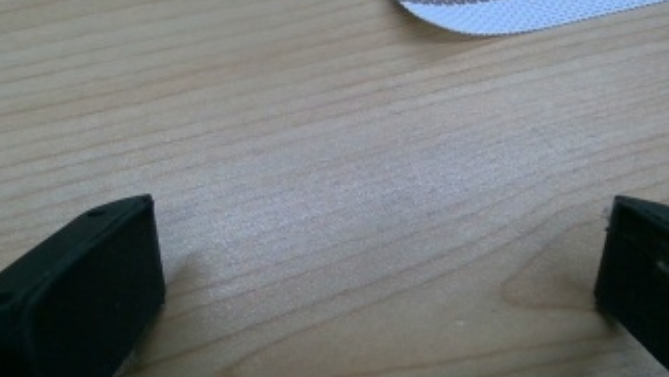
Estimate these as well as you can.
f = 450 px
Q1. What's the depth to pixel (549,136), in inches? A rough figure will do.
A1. That's 5 inches.

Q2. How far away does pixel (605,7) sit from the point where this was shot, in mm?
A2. Close to 135 millimetres.

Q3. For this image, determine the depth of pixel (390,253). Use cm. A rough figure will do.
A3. Somewhere near 10 centimetres.

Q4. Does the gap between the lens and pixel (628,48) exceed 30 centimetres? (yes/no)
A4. No.

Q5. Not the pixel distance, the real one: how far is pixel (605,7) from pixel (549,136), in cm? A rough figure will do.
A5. Looks like 5 centimetres.

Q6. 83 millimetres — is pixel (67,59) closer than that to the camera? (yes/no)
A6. No.

